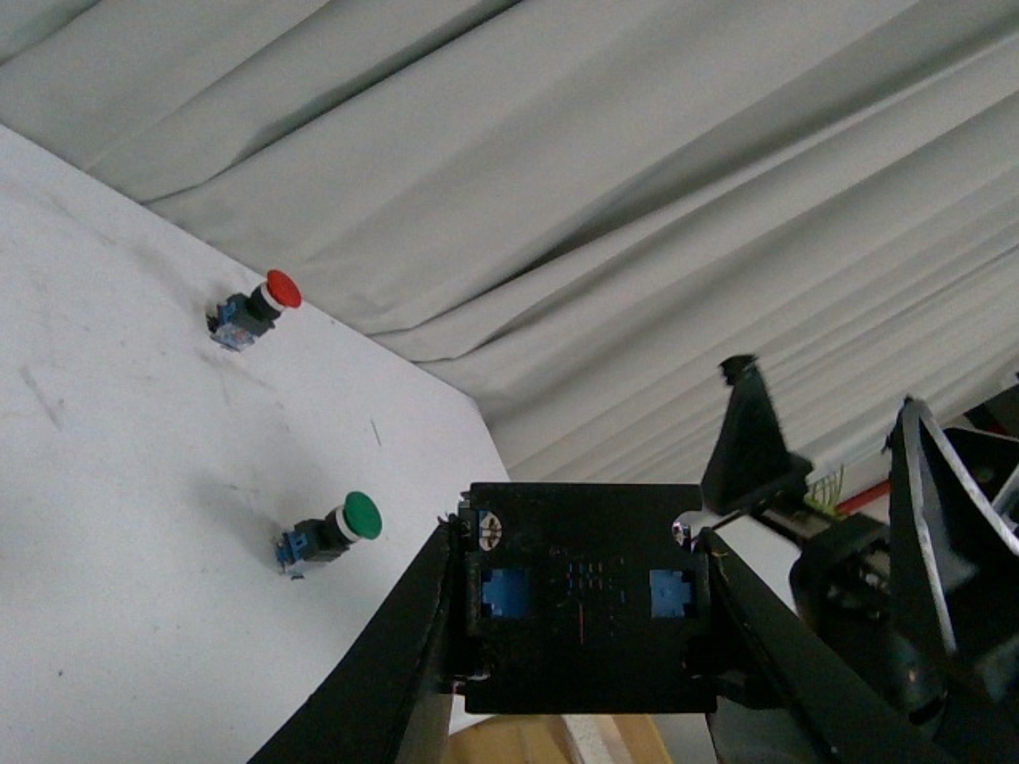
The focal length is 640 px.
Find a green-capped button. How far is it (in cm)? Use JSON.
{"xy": [362, 516], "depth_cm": 46.5}
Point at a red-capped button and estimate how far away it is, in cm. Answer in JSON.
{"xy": [284, 290], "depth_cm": 53.7}
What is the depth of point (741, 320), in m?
1.067
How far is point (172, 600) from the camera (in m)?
0.365
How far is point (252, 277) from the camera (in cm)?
64.5
